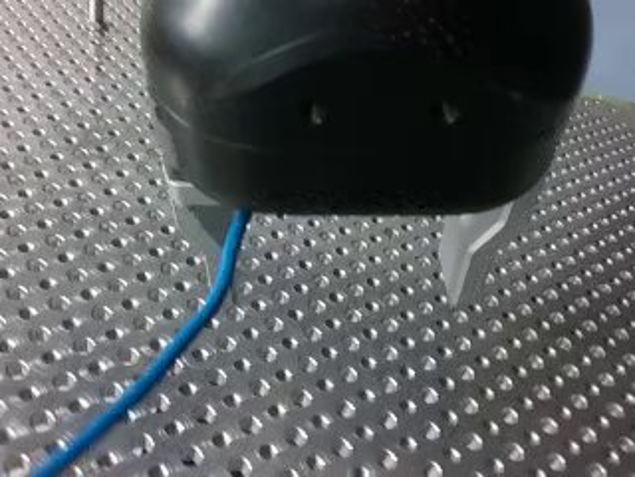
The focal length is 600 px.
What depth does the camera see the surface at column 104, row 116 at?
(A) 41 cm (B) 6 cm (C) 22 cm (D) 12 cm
(A) 41 cm
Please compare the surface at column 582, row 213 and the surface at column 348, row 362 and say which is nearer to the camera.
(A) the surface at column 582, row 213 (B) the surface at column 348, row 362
(B) the surface at column 348, row 362
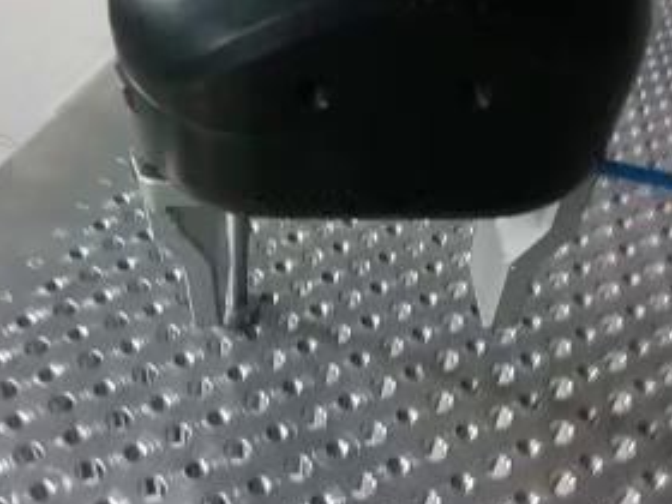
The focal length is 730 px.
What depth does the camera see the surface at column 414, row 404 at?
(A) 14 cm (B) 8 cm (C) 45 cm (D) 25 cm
(D) 25 cm
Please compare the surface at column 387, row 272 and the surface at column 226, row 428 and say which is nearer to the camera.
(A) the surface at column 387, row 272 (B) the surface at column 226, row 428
(B) the surface at column 226, row 428
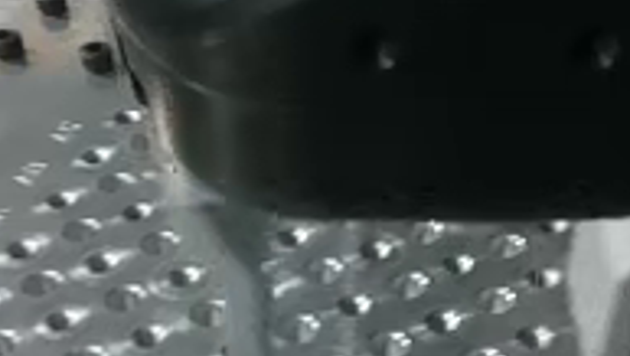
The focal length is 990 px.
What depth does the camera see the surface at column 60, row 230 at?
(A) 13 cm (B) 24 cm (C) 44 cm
(B) 24 cm
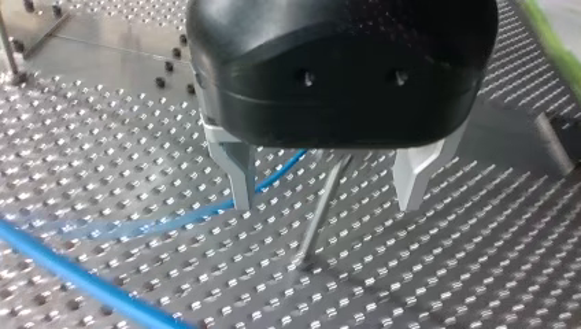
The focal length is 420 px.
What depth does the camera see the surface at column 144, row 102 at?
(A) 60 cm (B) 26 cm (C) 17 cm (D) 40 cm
(D) 40 cm
